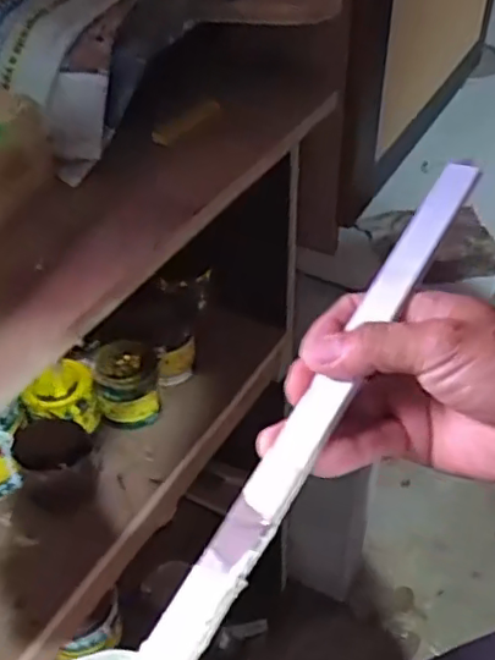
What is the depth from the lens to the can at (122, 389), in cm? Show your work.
Edge pixels: (126, 339), (126, 428)
Actual size parallel to the image plane ~ 10.1 cm
Size in pixels = 428 - 339 = 89 px
Focal length ~ 700 px
Depth = focal length * actual size / size in pixels = 700 * 10.1 / 89 = 79.4 cm
